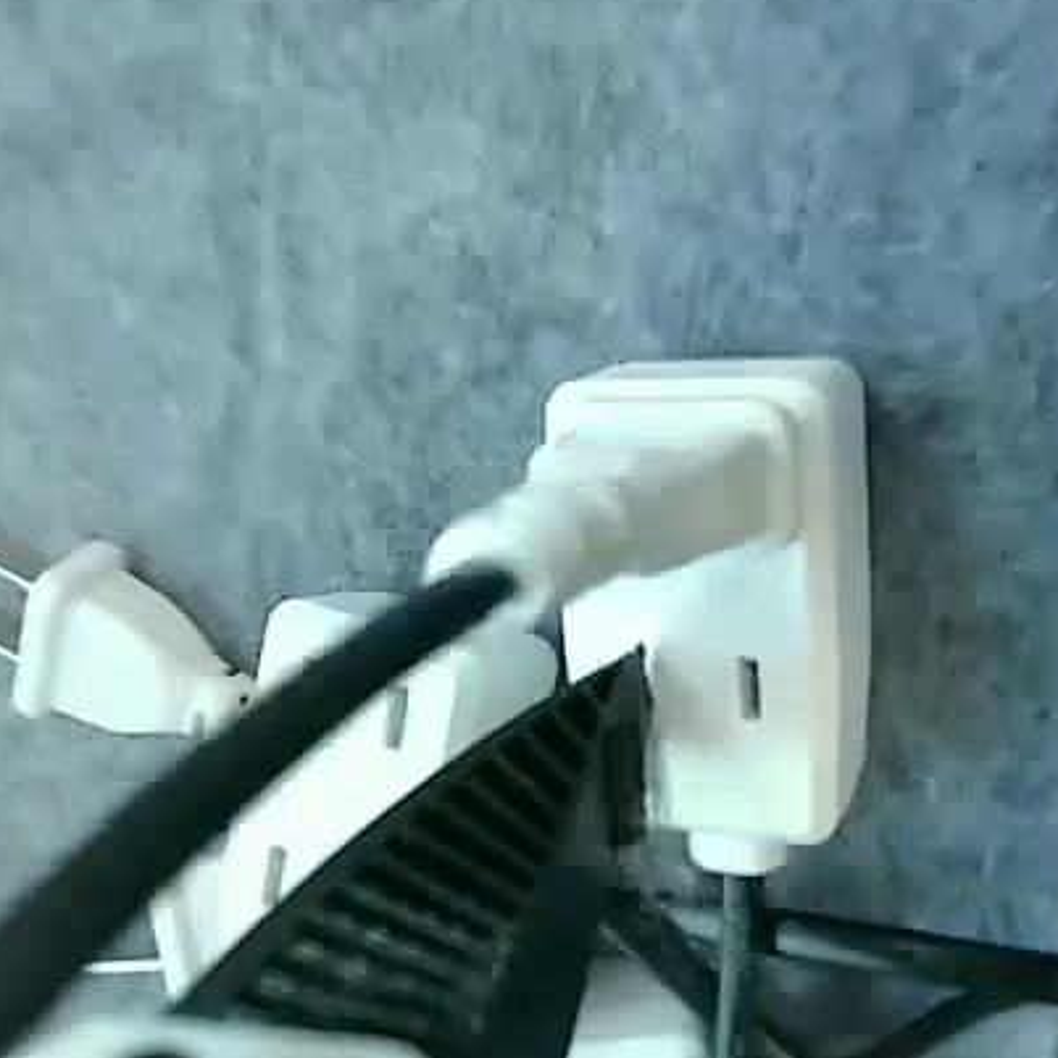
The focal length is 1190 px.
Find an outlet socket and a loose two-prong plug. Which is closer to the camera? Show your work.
Outlet socket: at (746, 611), depth ~ 11.7 cm
Loose two-prong plug: at (82, 640), depth ~ 15.2 cm
Comparison: 11.7 < 15.2
Closer to the camera: outlet socket
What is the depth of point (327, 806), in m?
0.13
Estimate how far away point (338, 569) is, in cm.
15.2
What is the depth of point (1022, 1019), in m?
0.15
